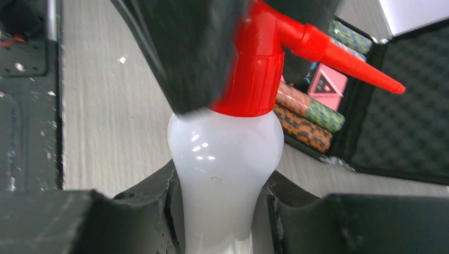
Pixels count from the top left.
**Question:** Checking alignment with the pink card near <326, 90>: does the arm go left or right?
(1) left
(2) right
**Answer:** (2)

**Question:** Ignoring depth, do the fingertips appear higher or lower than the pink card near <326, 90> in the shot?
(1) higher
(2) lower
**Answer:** (2)

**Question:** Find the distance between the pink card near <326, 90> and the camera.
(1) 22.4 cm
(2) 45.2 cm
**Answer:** (2)

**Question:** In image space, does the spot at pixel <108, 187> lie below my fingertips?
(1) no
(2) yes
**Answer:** (2)

